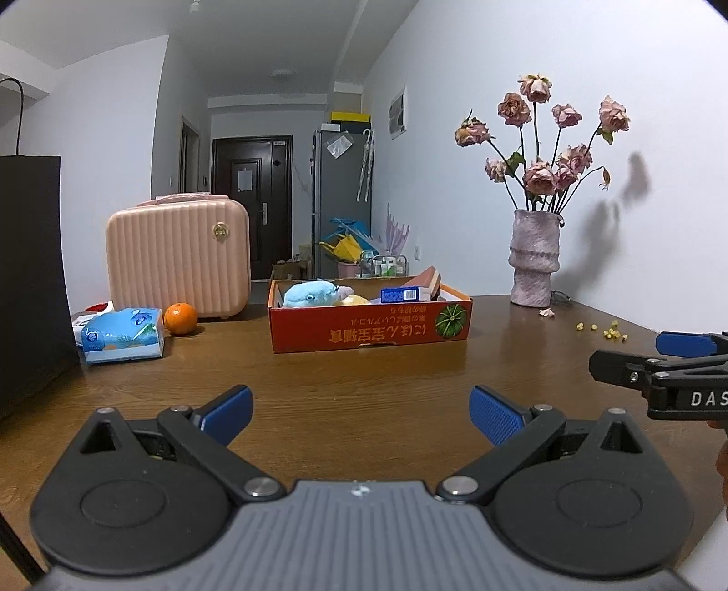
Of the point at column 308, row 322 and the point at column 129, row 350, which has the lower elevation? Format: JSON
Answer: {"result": "point at column 129, row 350"}
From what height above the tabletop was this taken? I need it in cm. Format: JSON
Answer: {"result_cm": 19.9}
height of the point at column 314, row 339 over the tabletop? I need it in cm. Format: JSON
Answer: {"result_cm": 2.1}
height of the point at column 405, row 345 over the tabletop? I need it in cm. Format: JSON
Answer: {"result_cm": 0.0}
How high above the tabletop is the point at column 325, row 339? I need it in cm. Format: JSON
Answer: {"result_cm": 2.0}
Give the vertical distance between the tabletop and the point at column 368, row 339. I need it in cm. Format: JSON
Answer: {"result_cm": 1.5}
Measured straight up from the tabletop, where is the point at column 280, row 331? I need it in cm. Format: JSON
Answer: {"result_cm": 3.7}
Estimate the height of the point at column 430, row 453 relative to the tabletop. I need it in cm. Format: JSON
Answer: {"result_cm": 0.0}
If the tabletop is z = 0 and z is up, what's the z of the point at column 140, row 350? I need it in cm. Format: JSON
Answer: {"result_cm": 1.8}
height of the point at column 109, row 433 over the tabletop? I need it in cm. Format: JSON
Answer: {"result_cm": 14.3}
